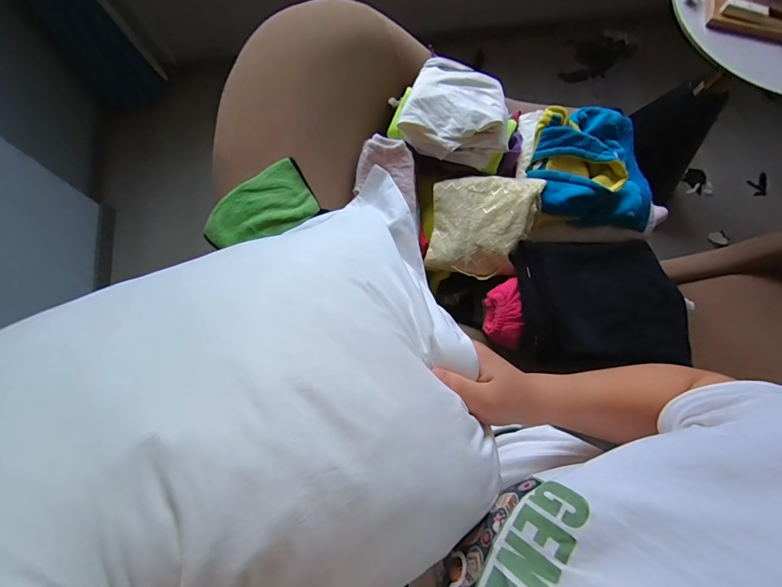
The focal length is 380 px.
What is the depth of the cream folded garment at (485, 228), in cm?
80.4
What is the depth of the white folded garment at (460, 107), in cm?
83.9
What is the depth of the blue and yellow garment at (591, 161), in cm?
82.6
